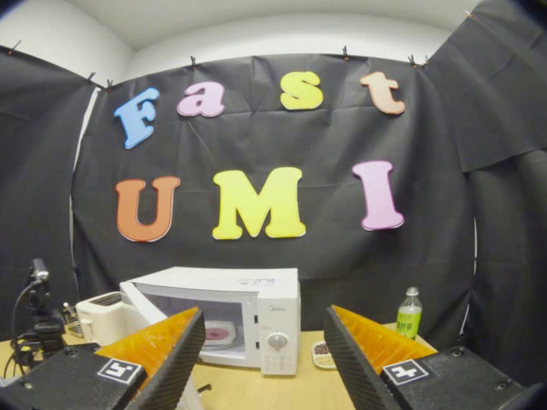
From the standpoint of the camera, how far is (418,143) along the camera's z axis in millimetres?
858

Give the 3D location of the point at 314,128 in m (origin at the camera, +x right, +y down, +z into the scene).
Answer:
(0.178, -0.368, 0.972)

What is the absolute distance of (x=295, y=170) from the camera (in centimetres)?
95.7

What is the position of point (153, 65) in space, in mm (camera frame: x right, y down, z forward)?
(-680, -951, 1066)

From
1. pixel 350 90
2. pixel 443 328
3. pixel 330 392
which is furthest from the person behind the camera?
pixel 350 90

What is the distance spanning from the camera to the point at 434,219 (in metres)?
0.793

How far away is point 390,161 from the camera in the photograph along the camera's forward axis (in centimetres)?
87.2

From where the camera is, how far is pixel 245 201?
0.954 meters

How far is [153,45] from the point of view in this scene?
44.00 inches

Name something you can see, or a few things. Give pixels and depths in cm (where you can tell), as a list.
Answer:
- small dish (322, 353): 52.1 cm
- stand (37, 309)
- white microwave (267, 294): 45.2 cm
- green bottle (409, 312): 45.8 cm

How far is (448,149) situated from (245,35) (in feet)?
4.367

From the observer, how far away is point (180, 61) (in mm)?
1065

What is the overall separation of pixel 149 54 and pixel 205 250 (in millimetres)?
1404

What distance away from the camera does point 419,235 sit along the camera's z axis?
0.800m

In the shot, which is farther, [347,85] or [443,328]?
[347,85]

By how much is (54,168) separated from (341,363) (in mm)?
1385

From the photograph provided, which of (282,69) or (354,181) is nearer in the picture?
(354,181)

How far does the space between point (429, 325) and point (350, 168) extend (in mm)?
808
